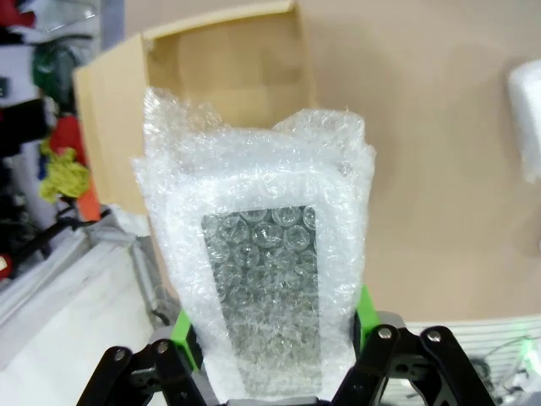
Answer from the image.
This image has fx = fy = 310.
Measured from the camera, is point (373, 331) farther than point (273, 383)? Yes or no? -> no
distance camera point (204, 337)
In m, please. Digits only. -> 0.119
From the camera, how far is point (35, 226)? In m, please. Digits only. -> 1.859
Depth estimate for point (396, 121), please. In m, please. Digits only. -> 0.371
